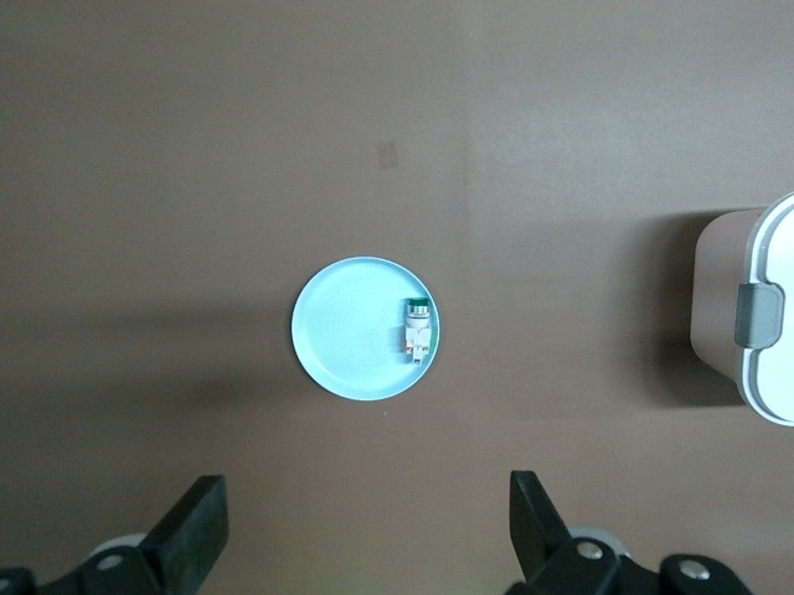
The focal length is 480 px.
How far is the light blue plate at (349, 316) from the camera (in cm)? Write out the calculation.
True span ≈ 18.6 cm
Edges: (292, 328), (439, 328)
Apparent span = 439 - 292 = 147 px
Depth = focal length × true span / apparent span = 480 × 18.6 / 147 = 60.7 cm
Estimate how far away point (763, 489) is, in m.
0.658
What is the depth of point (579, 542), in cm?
10.9
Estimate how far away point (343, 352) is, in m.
0.620
